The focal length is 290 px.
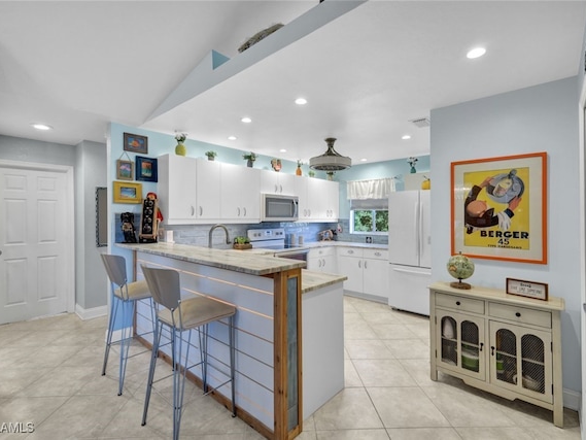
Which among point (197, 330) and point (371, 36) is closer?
point (371, 36)

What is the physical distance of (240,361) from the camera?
6.70 feet

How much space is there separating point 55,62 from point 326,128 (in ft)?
8.28

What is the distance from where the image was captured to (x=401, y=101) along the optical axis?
262cm

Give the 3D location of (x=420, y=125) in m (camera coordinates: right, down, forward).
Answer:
(1.41, -1.05, 3.23)

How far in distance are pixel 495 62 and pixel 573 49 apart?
0.41 metres

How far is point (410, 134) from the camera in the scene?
12.0 feet

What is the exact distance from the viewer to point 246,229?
4.80 m

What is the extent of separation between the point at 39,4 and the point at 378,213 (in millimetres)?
5212

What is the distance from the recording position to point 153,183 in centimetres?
362

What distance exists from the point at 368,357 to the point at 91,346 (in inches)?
116

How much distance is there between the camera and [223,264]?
190cm

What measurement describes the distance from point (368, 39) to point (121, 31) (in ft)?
5.73

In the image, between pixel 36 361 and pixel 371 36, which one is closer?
pixel 371 36

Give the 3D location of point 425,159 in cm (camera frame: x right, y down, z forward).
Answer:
(228, -104, 501)

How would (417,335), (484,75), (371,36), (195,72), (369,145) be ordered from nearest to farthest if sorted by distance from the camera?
(371,36) < (484,75) < (195,72) < (417,335) < (369,145)

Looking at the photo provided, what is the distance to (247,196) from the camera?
438 cm

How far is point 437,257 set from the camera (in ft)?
9.15

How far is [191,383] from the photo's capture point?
8.04 feet

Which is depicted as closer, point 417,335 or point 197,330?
point 197,330

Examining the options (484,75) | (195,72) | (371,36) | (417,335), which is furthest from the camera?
(417,335)

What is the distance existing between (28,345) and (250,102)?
352 centimetres

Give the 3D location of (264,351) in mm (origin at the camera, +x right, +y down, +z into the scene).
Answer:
(-186, 850, 1875)
